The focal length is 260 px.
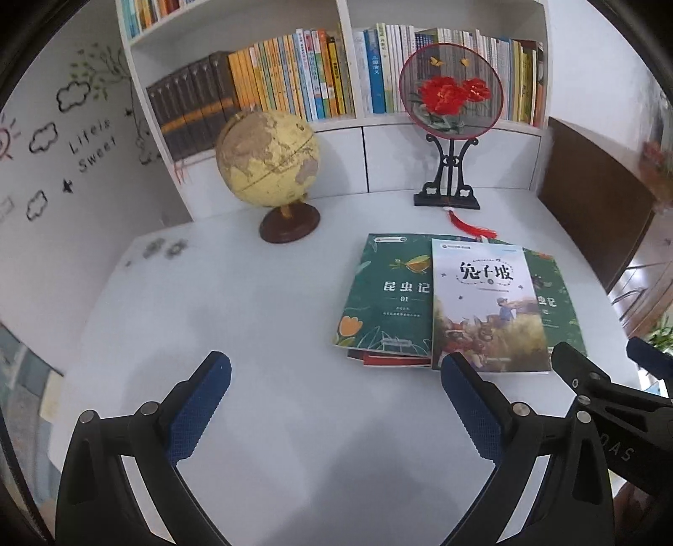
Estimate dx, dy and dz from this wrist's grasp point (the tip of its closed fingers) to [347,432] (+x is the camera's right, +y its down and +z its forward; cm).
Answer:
(1.7, 14.5, 13.6)

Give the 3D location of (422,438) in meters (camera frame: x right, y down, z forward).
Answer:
(0.103, 0.184, 0.246)

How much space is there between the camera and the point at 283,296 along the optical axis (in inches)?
16.77

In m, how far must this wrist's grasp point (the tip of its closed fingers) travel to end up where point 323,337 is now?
0.239

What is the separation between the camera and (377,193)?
60.2cm

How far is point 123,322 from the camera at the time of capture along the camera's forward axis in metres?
0.440

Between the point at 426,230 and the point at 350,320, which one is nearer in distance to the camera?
the point at 350,320

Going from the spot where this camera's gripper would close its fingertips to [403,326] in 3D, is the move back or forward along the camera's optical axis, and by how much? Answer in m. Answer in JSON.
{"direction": "forward", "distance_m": 0.187}

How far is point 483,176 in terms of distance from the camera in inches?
21.60

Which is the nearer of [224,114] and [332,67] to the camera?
[332,67]

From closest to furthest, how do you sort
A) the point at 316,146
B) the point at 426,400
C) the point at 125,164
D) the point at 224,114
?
1. the point at 426,400
2. the point at 316,146
3. the point at 224,114
4. the point at 125,164

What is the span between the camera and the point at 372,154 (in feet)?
1.768

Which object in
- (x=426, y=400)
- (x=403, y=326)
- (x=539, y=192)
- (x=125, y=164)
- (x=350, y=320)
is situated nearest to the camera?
(x=426, y=400)

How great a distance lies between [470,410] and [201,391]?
0.322ft

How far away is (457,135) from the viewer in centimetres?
41.4

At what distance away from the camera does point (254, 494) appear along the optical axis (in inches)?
8.62

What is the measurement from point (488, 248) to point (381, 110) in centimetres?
38.5

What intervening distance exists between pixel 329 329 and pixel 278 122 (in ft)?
1.111

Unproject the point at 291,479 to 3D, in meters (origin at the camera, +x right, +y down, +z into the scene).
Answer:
(-0.048, 0.233, 0.232)

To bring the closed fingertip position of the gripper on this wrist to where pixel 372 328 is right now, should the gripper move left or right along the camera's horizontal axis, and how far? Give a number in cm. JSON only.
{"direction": "right", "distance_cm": 5.1}

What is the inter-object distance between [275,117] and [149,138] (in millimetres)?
2012

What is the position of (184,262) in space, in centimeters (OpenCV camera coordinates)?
(-35.3, -4.2, 54.2)

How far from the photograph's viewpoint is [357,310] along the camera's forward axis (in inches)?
14.12

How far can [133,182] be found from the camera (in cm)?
139.9

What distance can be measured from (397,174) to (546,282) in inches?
16.17

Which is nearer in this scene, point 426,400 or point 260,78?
point 426,400

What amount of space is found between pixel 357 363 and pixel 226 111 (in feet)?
1.892
